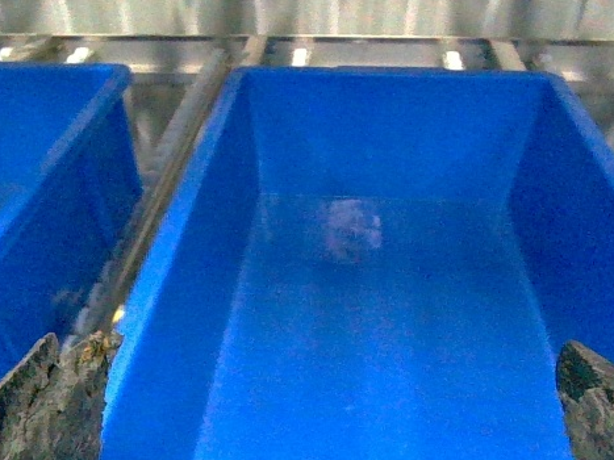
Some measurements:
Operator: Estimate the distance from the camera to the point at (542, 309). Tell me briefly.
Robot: Roughly 21.4 in.
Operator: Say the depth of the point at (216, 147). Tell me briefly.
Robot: 20.5 in from the camera.
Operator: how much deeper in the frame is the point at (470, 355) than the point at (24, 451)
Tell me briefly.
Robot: About 17.1 in.
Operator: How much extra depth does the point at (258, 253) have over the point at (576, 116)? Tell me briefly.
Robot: Roughly 3.7 in.
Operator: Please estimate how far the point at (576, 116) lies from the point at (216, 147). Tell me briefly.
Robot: Just about 14.3 in.
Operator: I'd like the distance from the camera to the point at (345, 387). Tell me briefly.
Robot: About 18.9 in from the camera.
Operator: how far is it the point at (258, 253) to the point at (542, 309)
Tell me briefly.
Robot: 12.4 in
